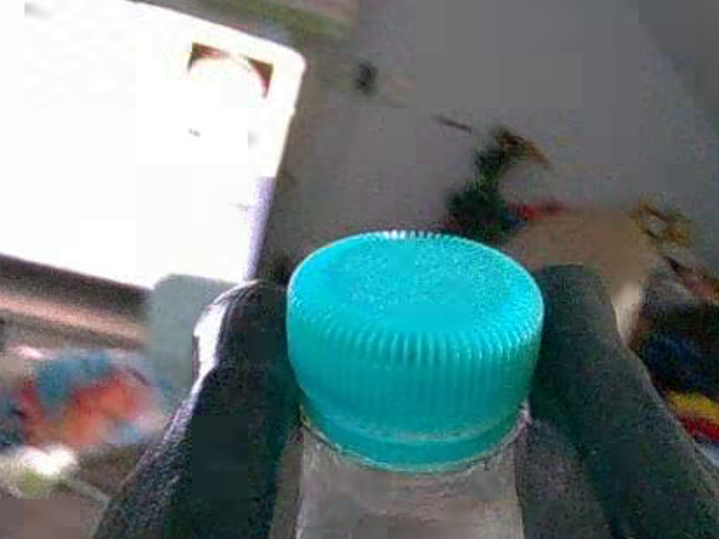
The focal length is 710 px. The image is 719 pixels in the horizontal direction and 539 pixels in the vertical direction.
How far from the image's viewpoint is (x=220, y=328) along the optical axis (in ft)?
0.274

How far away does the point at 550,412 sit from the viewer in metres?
0.074

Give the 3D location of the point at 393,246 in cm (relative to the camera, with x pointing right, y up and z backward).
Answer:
(0.4, 0.3, -9.0)

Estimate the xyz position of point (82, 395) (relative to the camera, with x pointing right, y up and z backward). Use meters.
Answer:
(-0.503, -0.229, -1.277)

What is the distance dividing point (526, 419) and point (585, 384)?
0.012 metres

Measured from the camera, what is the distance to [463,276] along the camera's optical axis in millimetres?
83

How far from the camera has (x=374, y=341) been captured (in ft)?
0.236

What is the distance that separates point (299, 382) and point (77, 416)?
4.197ft

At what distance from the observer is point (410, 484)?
8.2 cm

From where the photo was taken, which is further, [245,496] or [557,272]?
[557,272]

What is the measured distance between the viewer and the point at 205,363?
7.8 cm

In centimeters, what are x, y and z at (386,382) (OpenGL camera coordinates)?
(0.3, -1.2, -7.3)

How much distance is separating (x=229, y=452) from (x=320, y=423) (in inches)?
0.73

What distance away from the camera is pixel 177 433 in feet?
0.221

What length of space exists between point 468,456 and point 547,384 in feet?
0.040

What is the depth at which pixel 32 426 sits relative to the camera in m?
1.238

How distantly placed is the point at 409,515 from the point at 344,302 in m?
0.030

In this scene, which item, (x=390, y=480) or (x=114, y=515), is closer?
(x=114, y=515)

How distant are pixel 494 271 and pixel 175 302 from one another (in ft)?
3.296

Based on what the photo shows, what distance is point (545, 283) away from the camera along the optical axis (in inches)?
3.41

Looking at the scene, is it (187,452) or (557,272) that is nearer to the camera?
(187,452)
